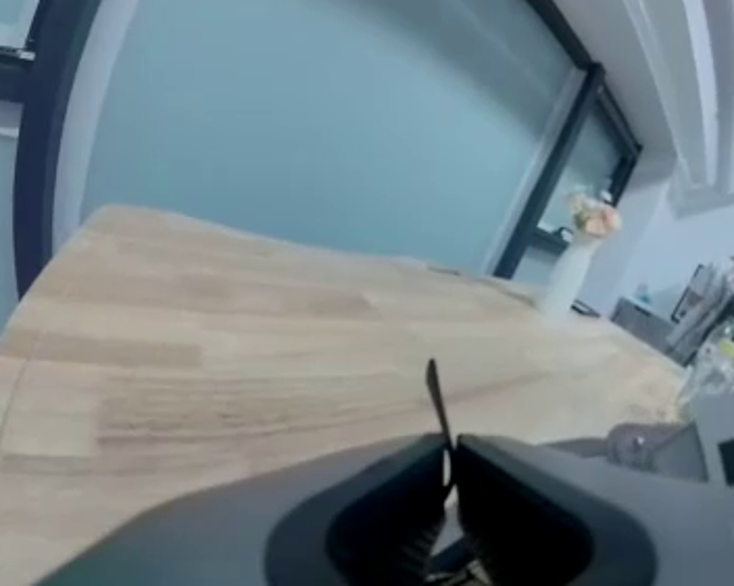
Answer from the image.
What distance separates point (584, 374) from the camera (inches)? 19.5 in from the camera.
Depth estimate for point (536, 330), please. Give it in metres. 0.624 m.
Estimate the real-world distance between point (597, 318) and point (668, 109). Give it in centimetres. Best guess: 134.9 cm.
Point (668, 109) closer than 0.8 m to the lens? No
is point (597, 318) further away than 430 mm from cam Yes
